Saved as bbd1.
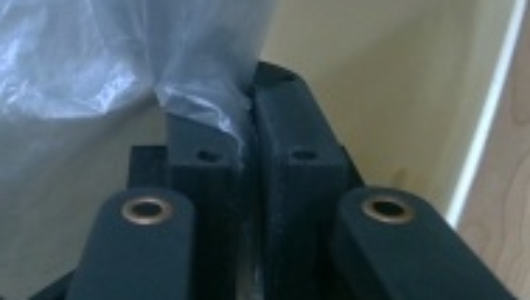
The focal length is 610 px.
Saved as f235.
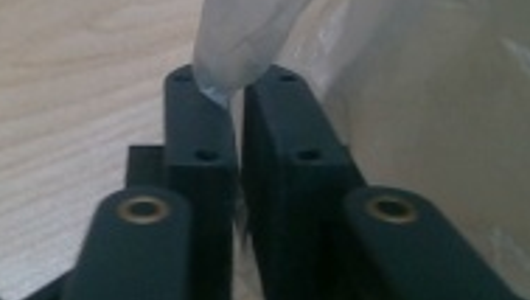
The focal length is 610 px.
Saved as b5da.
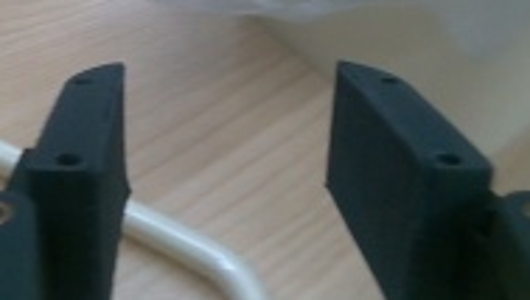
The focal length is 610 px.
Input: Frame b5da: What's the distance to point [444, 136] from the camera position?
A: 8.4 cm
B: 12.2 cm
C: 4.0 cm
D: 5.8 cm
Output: A
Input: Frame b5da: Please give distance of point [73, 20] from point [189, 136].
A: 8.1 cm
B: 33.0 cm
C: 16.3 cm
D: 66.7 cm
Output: A
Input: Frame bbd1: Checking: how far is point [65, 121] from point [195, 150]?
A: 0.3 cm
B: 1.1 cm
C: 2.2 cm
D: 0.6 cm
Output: C
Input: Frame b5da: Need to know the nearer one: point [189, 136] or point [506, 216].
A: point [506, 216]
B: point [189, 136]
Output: A
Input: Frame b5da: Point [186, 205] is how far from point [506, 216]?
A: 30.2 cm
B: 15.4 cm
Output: B
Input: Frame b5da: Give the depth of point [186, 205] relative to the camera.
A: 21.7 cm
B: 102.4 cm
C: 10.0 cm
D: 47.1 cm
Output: A
